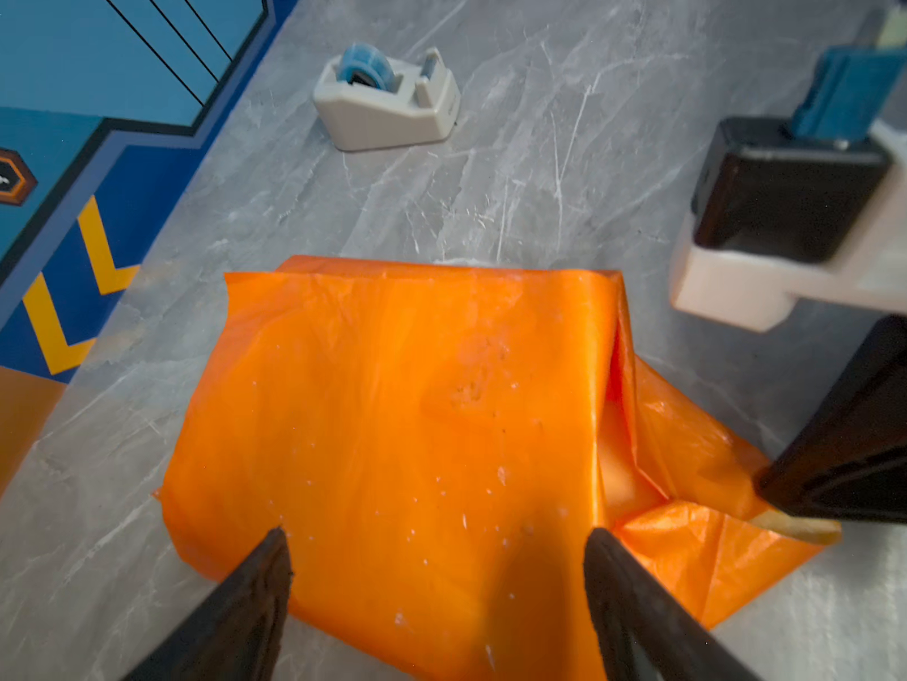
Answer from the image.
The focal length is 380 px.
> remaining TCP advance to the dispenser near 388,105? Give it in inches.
Approximately 11.4 in.
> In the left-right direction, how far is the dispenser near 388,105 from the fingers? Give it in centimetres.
Left by 4.2 cm.
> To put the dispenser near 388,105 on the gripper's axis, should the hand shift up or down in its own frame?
Up.
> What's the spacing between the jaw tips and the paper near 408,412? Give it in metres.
Approximately 0.055 m.
